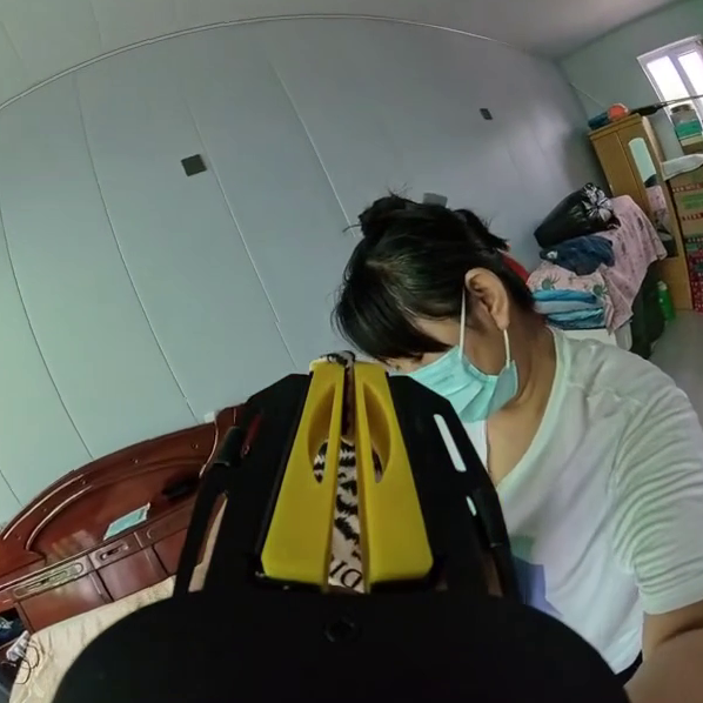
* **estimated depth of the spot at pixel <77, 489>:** 1.27m.
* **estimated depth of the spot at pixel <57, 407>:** 1.31m.
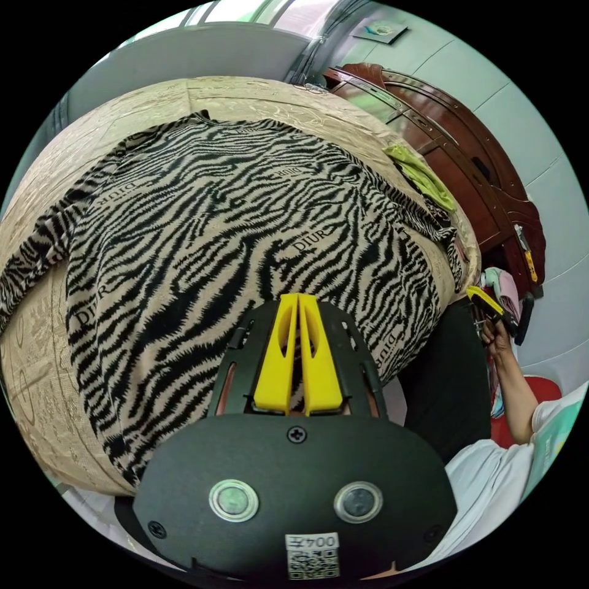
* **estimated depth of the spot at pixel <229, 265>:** 0.17m.
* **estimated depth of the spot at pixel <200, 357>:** 0.13m.
